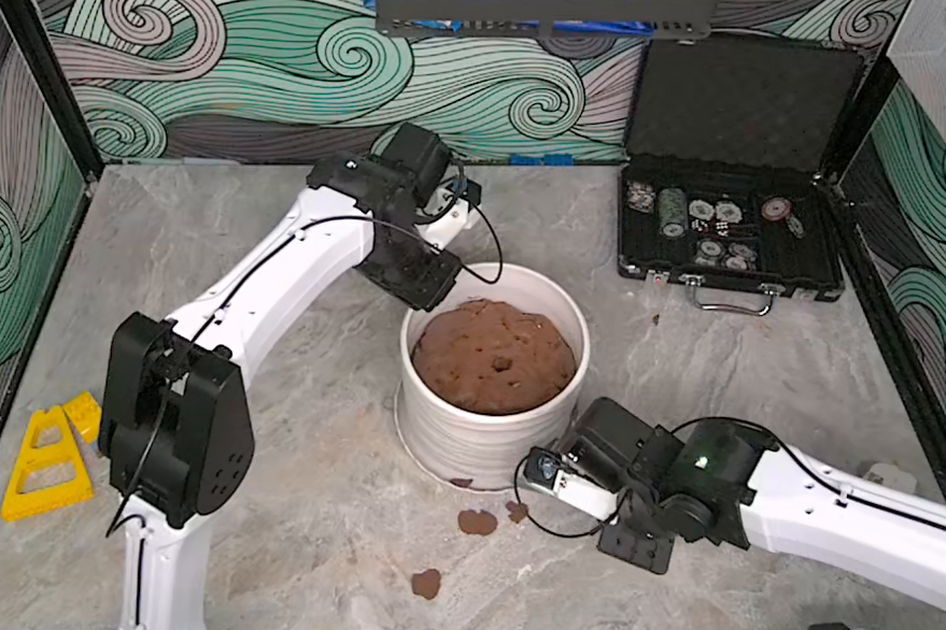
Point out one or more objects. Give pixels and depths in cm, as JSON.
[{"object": "open black tool case", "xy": [724, 196], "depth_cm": 118.5}]
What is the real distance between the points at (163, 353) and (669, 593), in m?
0.601
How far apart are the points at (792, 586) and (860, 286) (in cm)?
46.6
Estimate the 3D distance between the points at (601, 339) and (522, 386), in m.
0.218
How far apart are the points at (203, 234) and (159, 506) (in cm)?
63.3
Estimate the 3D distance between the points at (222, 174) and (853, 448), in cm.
95.5
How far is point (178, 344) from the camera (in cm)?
52.7
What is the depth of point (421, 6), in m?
0.909
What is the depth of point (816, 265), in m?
1.094
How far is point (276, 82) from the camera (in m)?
1.166
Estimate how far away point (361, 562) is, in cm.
84.8
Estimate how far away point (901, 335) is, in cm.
109.1
